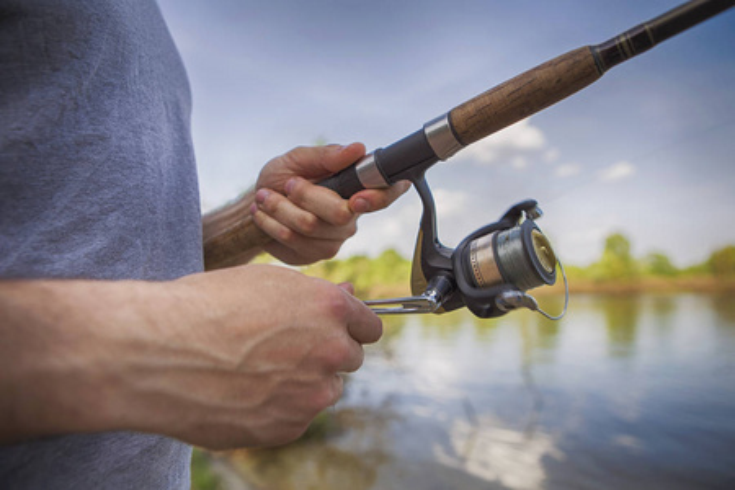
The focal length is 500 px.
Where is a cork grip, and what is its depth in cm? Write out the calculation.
Position in the image: (523, 95)
Endpoints: (454, 129), (593, 61)
Apparent size = √((593 - 454)² + (129 - 61)²) = 155 px
Real size ≈ 10.0 cm
Distance from the camera = focal length × real size / apparent size = 500 × 10.0 / 155 = 32.3 cm
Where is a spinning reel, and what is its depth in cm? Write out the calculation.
Position in the image: (479, 267)
Endpoints: (366, 301), (554, 253)
Apparent size = √((554 - 366)² + (301 - 253)²) = 194 px
Real size ≈ 12.6 cm
Distance from the camera = focal length × real size / apparent size = 500 × 12.6 / 194 = 32.5 cm
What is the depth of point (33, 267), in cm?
24.6
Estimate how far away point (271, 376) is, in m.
0.226
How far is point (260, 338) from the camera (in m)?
0.223
